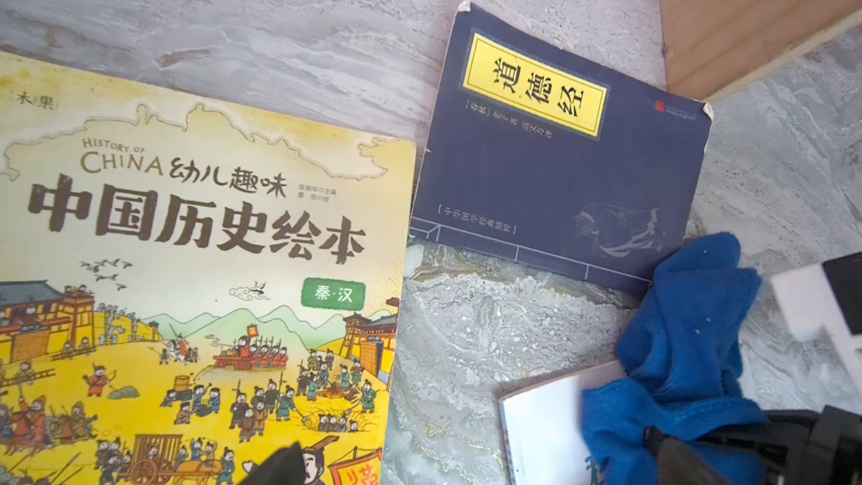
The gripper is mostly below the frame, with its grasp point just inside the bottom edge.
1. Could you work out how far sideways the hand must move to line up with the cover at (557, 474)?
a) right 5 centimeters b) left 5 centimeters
a)
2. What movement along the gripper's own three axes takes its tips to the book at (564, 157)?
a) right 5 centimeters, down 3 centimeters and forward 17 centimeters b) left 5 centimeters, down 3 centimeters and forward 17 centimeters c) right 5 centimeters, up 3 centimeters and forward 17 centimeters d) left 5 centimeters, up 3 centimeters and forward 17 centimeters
c)
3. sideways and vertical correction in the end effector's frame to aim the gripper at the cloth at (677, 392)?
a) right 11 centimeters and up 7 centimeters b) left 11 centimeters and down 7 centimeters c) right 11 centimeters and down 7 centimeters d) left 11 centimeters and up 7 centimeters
c)
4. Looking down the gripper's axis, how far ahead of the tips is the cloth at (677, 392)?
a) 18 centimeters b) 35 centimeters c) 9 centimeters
c)
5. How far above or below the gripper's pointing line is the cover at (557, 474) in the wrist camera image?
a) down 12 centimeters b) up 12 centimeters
a)
